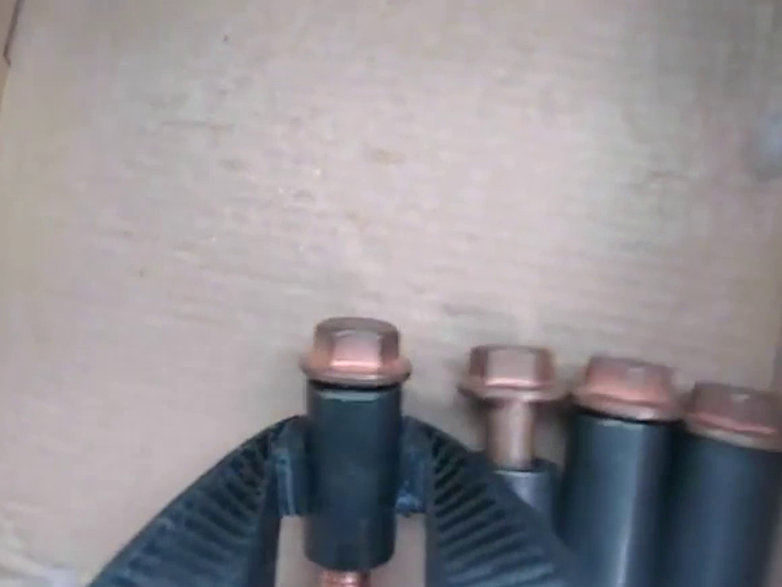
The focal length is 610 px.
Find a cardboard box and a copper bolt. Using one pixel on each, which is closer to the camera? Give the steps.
Cardboard box: pixel (575, 178), depth ≈ 14.4 cm
Copper bolt: pixel (508, 378), depth ≈ 12.1 cm
Depths: 12.1 < 14.4
Answer: copper bolt
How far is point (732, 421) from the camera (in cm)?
12.3
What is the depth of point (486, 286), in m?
0.146
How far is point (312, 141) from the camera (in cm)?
15.2
